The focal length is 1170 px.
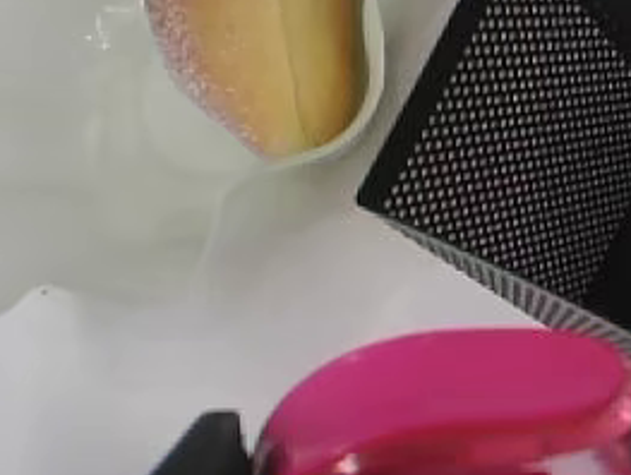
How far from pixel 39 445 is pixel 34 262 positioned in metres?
0.070

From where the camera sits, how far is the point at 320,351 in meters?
0.365

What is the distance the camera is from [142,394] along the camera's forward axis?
403 millimetres

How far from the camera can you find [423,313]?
347 millimetres

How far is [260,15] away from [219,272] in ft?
0.304

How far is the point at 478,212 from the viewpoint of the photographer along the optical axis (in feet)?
0.859

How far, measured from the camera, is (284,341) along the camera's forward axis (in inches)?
14.75

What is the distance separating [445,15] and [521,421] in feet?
0.968

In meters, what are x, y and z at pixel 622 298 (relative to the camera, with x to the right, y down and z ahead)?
(0.080, 0.016, 0.301)

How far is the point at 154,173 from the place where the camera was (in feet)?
1.427

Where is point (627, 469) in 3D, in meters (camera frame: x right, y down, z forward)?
(0.027, 0.020, 0.102)

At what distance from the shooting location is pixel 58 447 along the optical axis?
41.8 centimetres

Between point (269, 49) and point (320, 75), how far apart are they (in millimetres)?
17

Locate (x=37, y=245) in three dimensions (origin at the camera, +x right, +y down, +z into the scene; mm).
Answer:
(-91, 2, 406)

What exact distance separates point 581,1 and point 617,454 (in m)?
0.179

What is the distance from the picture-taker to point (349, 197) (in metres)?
0.379

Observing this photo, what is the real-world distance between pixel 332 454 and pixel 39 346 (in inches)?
13.91

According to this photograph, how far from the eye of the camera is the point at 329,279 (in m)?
0.373
